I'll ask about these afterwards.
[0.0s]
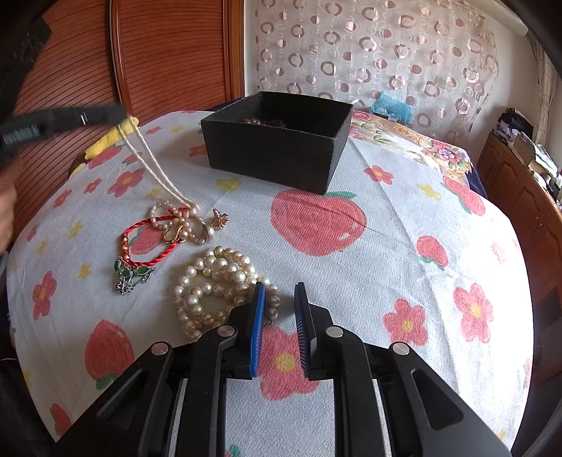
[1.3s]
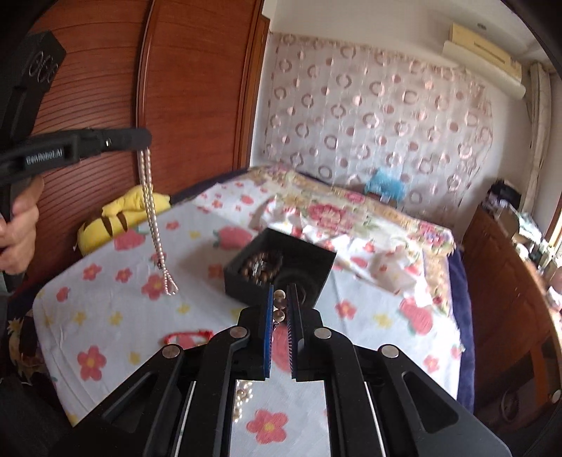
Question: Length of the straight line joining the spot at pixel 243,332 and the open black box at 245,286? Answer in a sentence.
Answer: The open black box at 245,286 lies at a distance from the spot at pixel 243,332 of about 20.1 cm.

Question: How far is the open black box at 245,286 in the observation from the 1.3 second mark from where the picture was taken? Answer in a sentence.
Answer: The open black box at 245,286 in the observation from the 1.3 second mark sits 27.4 cm from the camera.

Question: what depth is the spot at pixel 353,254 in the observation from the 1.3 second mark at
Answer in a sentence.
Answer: From the lens, the spot at pixel 353,254 in the observation from the 1.3 second mark is about 87.5 cm away.

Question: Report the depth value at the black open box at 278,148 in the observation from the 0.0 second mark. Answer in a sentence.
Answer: As far as I can tell, the black open box at 278,148 in the observation from the 0.0 second mark is 16.8 cm from the camera.

